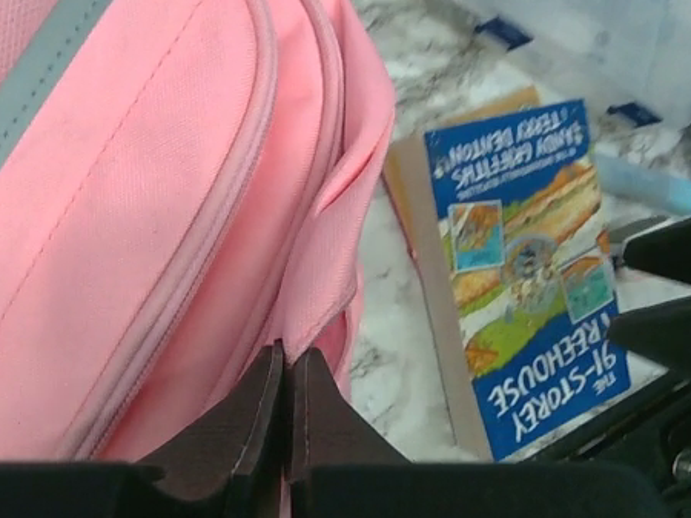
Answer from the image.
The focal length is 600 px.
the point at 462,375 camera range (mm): 357
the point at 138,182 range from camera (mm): 183
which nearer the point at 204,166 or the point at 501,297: point at 204,166
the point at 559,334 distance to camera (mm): 383
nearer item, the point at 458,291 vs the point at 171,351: point at 171,351
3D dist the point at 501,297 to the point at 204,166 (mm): 231
